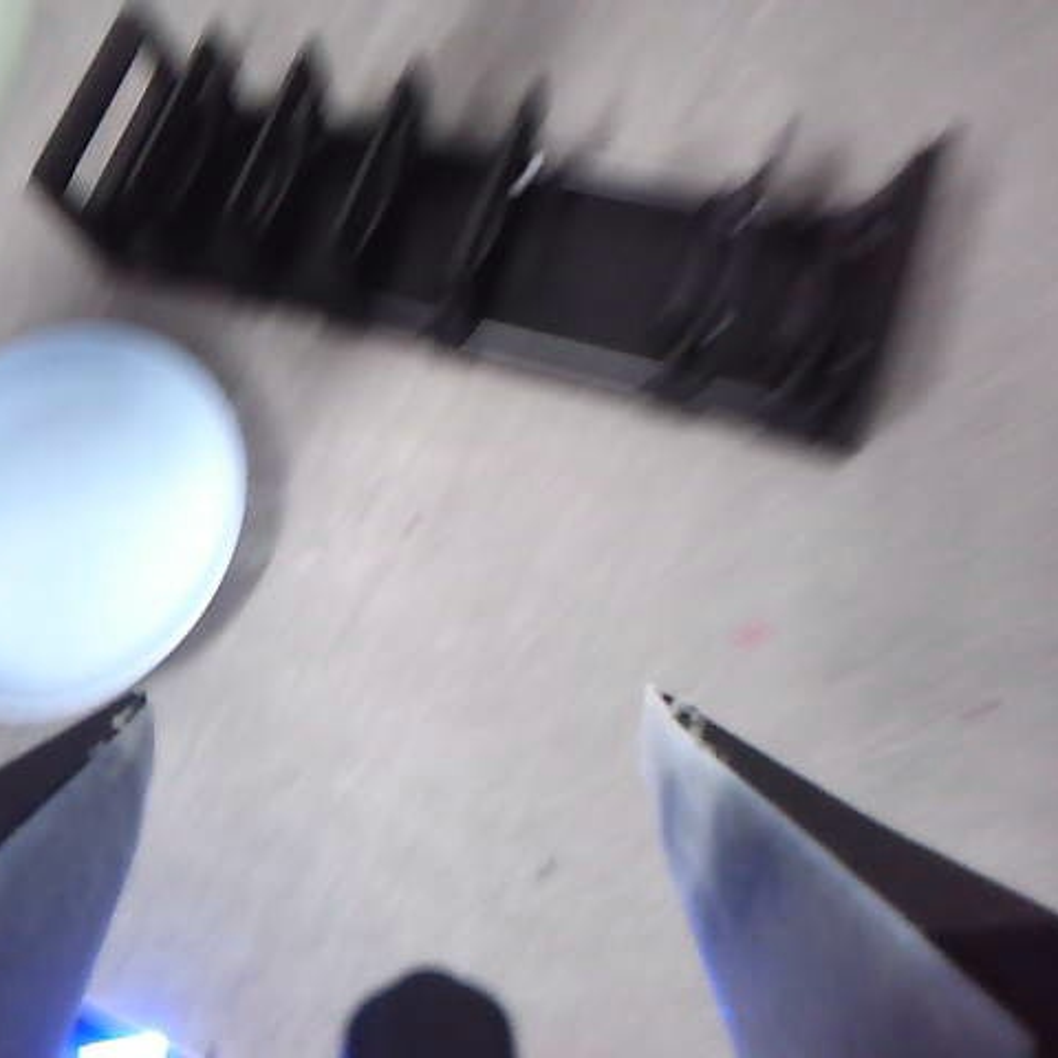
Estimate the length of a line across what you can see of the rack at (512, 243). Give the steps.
True span: about 40.2 cm
Opposite edges: (78, 90), (901, 298)
Span in pixels = sqrt((901 - 78)^2 + (298 - 90)^2) = 849 px
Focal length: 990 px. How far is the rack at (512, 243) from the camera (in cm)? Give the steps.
Depth = focal length * true span / span in pixels = 990 * 40.2 / 849 = 46.9 cm
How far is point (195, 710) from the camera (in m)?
0.465
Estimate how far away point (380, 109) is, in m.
0.549
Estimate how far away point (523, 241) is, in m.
0.498
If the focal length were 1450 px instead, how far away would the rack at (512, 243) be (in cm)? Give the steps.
Depth = focal length * true span / span in pixels = 1450 * 40.2 / 849 = 68.7 cm
